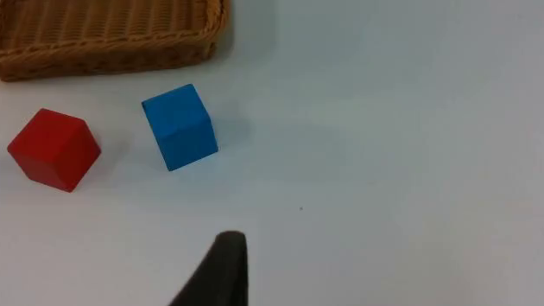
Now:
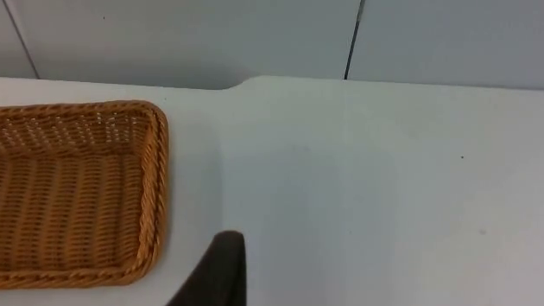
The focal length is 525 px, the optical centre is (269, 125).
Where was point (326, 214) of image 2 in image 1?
[374, 15]
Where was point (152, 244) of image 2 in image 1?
[219, 15]
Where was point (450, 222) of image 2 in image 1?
[491, 11]
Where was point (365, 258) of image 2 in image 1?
[411, 41]
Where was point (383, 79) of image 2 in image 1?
out of view
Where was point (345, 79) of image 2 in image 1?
out of view
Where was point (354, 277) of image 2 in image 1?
[402, 54]
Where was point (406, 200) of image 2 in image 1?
[448, 0]
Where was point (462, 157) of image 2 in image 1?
out of view
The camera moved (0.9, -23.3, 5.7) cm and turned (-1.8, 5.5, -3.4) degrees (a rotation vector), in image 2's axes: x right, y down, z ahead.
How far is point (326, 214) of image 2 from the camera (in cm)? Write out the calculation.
Match in image 1: (374, 15)
Lens distortion: small
With the camera's turn undone = (374, 15) rotated by (1.8, -5.5, 3.4) degrees = (330, 4)
Parallax in y = 4 - 214 = -210 px
Pixels from centre = 4 - 125 = -121 px
Depth = (focal length * move down - pixels from centre * move ahead) / parallax = (525 * (-23.3) - (-121) * 5.7) / (-210) = (-12232.5 - (-689.7)) / (-210) = -11542.8 / (-210) = 55.0 cm
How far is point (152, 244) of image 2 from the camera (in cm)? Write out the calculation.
Match in image 1: (219, 15)
Lens distortion: small
With the camera's turn undone = (219, 15) rotated by (1.8, -5.5, 3.4) degrees = (174, -8)
Parallax in y = -8 - 244 = -252 px
Pixels from centre = -8 - 125 = -133 px
Depth = (focal length * move down - pixels from centre * move ahead) / parallax = (525 * (-23.3) - (-133) * 5.7) / (-252) = (-12232.5 - (-758.1)) / (-252) = -11474.4 / (-252) = 45.5 cm
